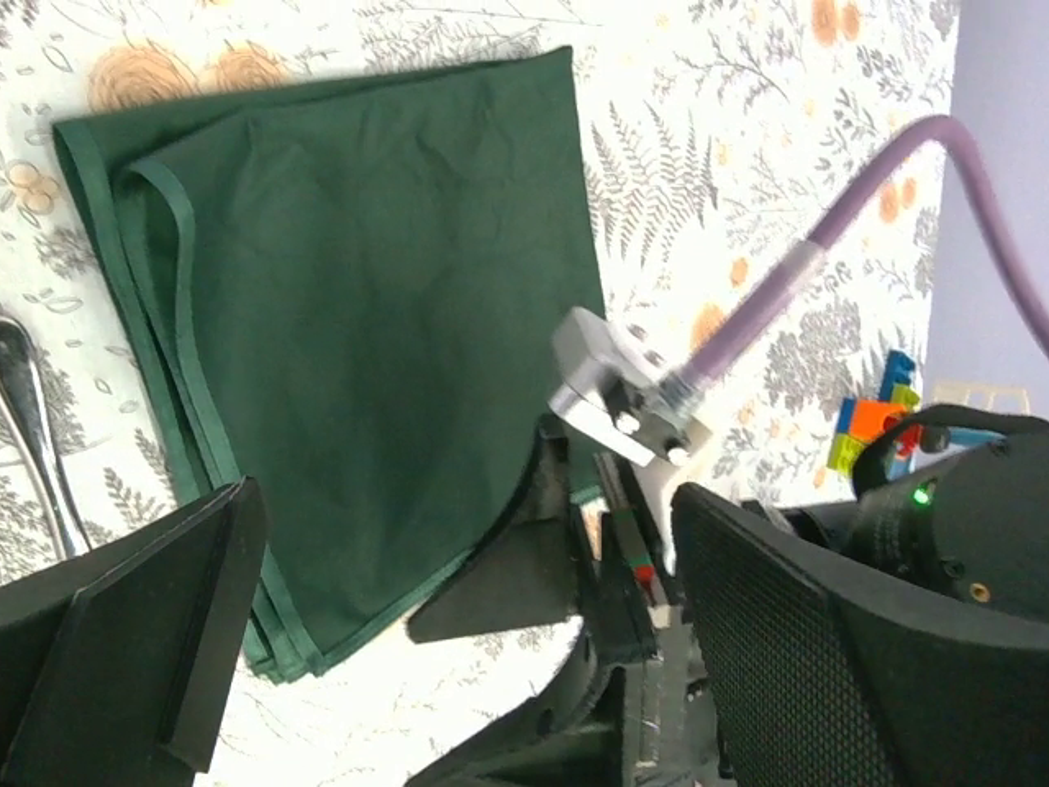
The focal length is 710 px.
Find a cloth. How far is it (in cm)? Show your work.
Pixel: (338, 225)
Opposite edges: (311, 83), (393, 619)
Size in the image = sqrt((393 - 311)^2 + (619 - 83)^2) = 542 px
Actual size: about 24.7 cm
Distance from the camera = focal length * actual size / size in the image = 710 * 24.7 / 542 = 32.4 cm
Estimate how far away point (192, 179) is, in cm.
26.1
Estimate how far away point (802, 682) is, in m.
0.090
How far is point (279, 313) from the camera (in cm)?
29.6
